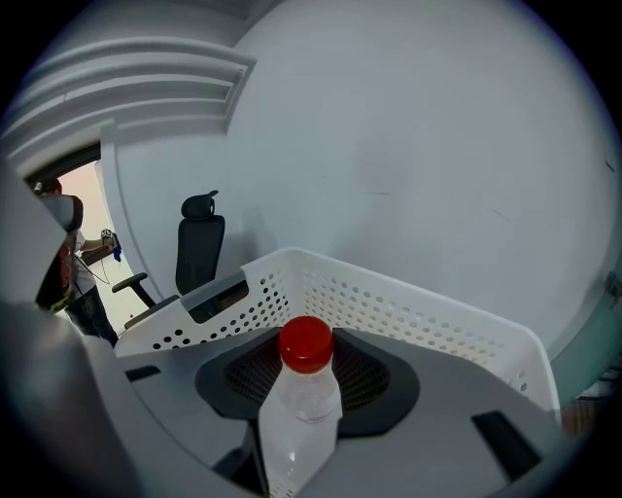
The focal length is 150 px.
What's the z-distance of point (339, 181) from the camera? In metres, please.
The depth is 0.614 m.
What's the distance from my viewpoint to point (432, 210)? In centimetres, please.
Maybe 42.9 cm.
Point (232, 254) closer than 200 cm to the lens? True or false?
true
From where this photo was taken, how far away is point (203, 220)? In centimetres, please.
Looks like 73.8 cm.
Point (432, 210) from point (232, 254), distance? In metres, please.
About 1.631 m.
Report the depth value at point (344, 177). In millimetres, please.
It's about 592 mm away.
